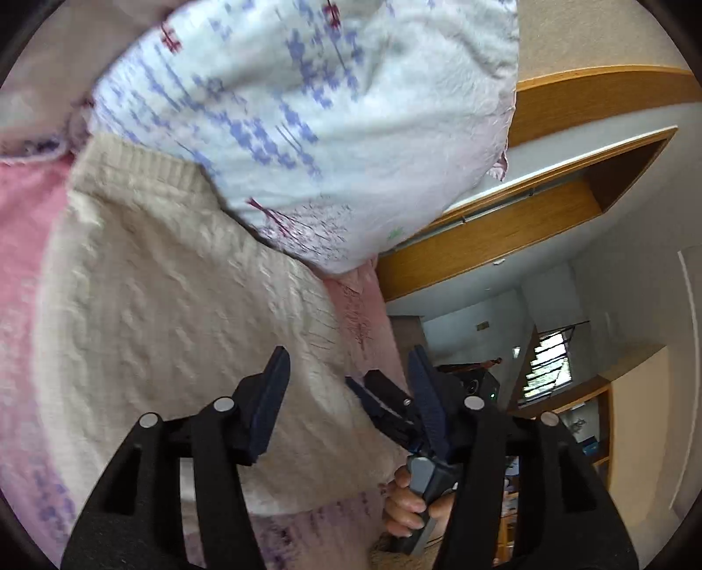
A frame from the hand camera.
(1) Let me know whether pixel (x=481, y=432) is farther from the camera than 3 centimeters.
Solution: yes
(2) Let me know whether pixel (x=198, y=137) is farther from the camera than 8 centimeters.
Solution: yes
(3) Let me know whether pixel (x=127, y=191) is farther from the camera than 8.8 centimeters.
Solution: yes
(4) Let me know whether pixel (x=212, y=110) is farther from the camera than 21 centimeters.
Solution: no
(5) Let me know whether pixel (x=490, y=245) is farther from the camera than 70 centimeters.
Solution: yes
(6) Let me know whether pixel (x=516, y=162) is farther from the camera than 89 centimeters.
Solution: no
